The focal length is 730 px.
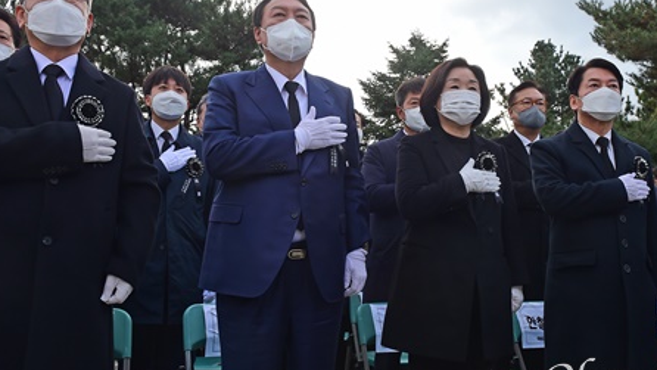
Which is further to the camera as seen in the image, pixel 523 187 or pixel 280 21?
pixel 523 187

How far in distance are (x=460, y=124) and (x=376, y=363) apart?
1855 mm

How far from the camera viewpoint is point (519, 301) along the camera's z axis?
3894 mm

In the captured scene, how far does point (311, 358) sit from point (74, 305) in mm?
1037

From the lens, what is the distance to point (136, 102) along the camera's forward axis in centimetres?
287

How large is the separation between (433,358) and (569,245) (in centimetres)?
108

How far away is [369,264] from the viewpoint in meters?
5.35

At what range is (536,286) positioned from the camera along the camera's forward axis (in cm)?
544

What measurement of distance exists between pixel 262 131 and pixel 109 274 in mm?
965

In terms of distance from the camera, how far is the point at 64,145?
2500 millimetres

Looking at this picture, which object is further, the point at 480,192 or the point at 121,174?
the point at 480,192

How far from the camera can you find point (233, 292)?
3030mm

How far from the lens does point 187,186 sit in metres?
5.11

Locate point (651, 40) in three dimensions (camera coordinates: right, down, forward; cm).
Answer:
(750, -335, 1672)

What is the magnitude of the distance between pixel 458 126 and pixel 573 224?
2.84ft

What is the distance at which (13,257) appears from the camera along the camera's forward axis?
2.47 meters

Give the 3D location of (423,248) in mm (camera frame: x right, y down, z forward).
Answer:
(483, 321, 3699)

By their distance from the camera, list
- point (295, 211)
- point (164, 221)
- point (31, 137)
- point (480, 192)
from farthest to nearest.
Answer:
point (164, 221) → point (480, 192) → point (295, 211) → point (31, 137)

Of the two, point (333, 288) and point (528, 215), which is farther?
point (528, 215)

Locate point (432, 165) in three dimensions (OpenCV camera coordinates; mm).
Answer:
(549, -101, 3847)

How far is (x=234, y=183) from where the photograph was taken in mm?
3218

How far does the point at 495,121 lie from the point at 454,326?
31622 mm

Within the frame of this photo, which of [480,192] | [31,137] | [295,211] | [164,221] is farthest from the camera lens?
[164,221]
